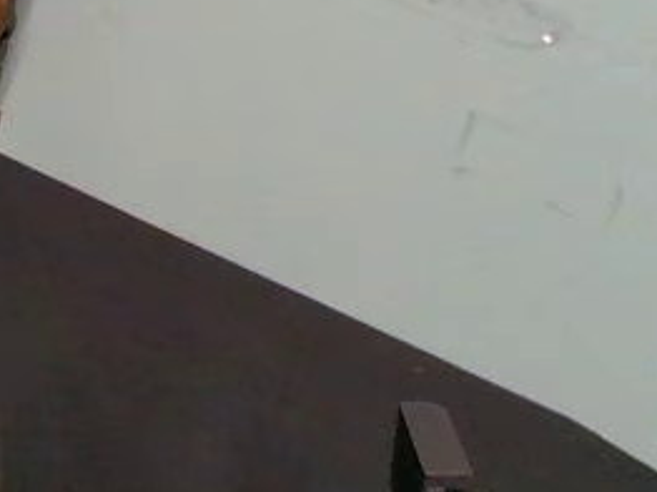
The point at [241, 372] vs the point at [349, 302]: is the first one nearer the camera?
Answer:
Yes
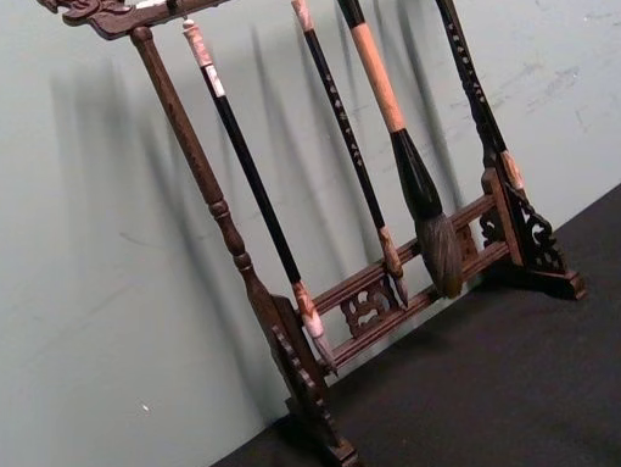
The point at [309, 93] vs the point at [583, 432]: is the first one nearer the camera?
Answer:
No
